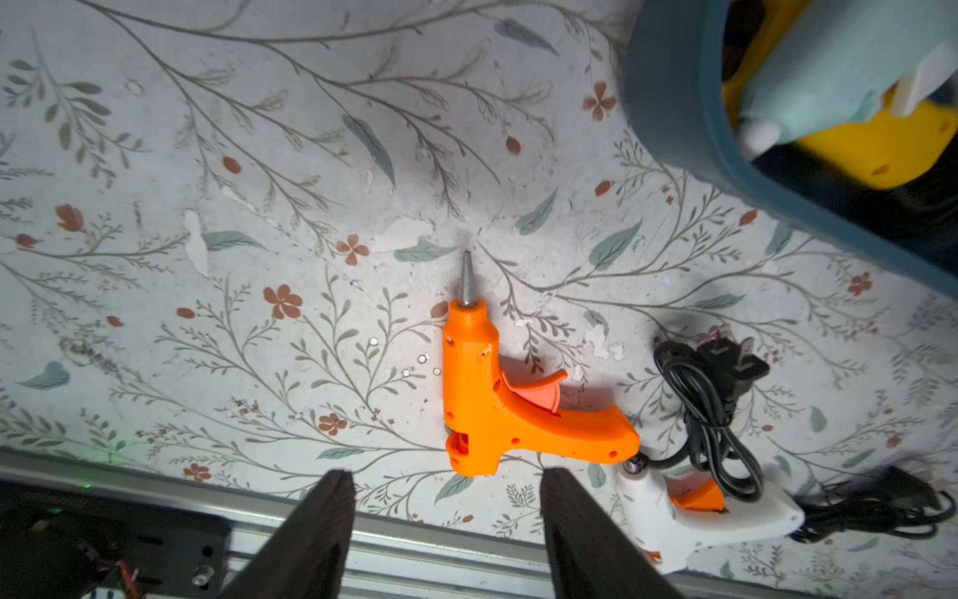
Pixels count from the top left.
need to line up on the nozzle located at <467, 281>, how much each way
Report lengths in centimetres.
right 0.1 cm; up 1.6 cm
